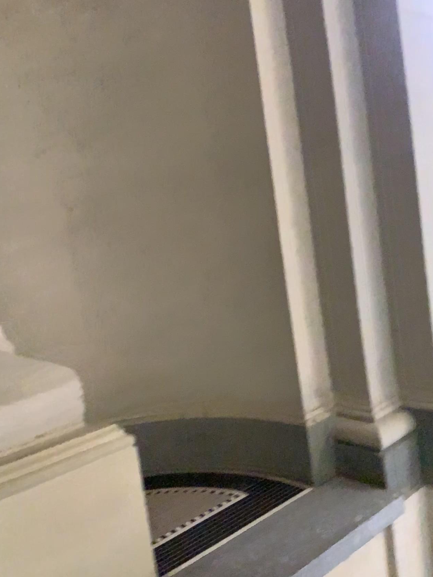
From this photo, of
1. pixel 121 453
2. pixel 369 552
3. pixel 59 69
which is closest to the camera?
pixel 121 453

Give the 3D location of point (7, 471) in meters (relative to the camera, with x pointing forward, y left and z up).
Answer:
(1.39, 0.53, -0.46)

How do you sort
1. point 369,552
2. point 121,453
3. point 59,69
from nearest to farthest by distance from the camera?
point 121,453 → point 369,552 → point 59,69

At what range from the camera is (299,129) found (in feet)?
7.02

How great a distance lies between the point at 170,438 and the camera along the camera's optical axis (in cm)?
242

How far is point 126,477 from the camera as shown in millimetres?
1562

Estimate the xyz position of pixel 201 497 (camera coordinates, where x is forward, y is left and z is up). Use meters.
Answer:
(2.15, 0.06, -0.82)

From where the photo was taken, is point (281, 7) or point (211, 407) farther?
point (211, 407)

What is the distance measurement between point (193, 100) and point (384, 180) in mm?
815

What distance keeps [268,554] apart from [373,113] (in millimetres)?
1593

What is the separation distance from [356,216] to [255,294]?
49 centimetres

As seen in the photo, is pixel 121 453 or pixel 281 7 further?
pixel 281 7

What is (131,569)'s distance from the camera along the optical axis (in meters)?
1.57

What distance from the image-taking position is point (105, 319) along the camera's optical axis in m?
2.42

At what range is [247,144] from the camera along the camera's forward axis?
6.91 ft

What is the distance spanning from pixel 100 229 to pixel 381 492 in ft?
5.04

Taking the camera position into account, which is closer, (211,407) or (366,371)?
(366,371)

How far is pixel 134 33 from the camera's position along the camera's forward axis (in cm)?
227

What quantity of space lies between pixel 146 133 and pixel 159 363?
3.23 feet

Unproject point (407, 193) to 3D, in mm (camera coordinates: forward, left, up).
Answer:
(2037, -703, 350)

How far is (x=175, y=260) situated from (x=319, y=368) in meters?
0.75

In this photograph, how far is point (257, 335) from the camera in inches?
87.5

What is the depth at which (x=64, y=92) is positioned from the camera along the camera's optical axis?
232 cm
